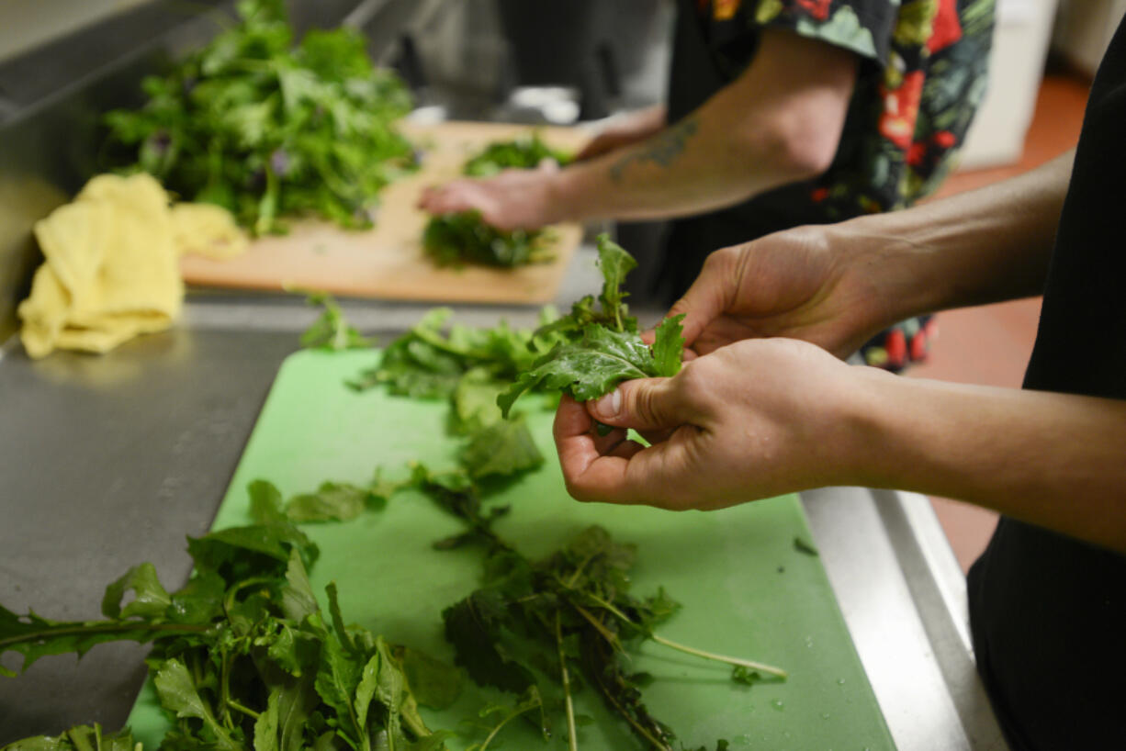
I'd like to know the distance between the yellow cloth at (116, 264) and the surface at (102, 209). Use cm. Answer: 5.6 cm
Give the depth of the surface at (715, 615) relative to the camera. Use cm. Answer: 76.2 cm
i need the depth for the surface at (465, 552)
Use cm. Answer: 80.9 cm
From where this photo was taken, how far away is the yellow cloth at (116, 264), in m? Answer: 1.024 m
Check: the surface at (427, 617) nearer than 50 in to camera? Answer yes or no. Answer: Yes
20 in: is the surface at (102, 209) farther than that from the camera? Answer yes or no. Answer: Yes
